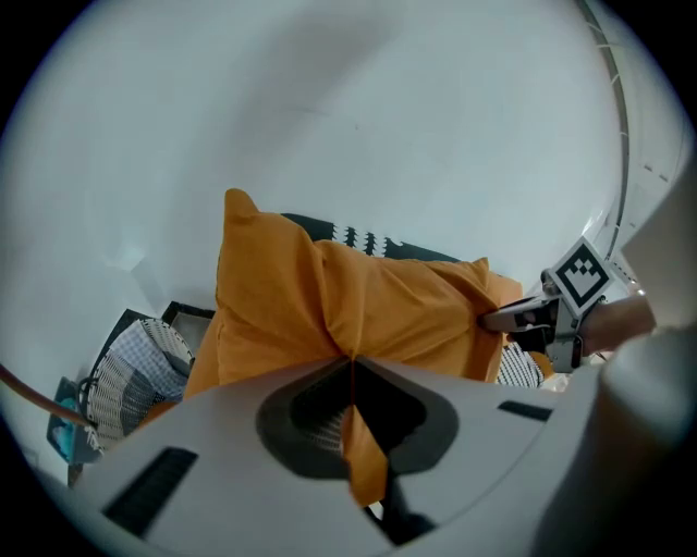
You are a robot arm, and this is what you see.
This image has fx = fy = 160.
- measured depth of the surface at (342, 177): 38.6 cm
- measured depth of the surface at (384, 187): 41.9 cm
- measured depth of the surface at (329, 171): 36.9 cm
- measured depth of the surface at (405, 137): 33.6 cm
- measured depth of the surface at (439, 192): 44.1 cm
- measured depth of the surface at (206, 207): 34.6 cm
